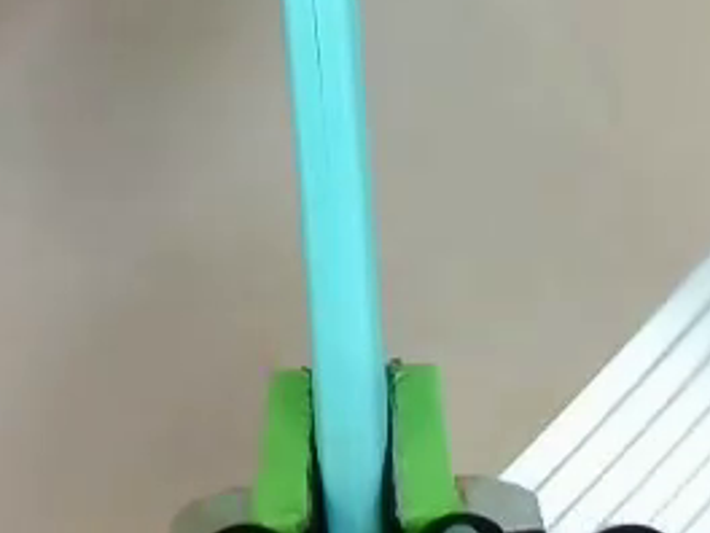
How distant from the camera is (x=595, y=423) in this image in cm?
67.5

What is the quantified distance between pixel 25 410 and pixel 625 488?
43.9 centimetres

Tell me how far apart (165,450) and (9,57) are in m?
0.201

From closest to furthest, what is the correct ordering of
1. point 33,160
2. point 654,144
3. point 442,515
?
point 442,515 < point 33,160 < point 654,144

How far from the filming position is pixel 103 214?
44.1cm

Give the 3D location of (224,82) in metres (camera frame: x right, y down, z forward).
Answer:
(-0.061, -0.086, 0.448)

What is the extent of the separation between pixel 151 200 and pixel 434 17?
165 millimetres

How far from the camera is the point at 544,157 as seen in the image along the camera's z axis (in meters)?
0.490

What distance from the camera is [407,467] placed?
12.1 centimetres

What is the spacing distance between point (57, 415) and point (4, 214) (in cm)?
9.9

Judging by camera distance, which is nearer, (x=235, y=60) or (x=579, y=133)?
(x=235, y=60)

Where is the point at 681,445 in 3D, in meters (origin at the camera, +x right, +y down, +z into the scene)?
(0.243, 0.136, 0.694)

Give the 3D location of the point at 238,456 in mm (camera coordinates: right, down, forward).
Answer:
(-56, 93, 468)

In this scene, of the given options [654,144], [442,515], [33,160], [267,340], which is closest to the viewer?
[442,515]

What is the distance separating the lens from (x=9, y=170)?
429mm

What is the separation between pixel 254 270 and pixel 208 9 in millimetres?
126

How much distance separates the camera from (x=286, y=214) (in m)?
0.462

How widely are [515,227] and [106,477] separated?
0.779 feet

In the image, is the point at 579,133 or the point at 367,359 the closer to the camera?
the point at 367,359

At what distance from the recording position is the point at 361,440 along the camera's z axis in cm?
12.3

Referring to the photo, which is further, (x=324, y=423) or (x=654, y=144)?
(x=654, y=144)

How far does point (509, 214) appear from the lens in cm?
48.8

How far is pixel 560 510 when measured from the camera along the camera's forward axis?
0.674 meters
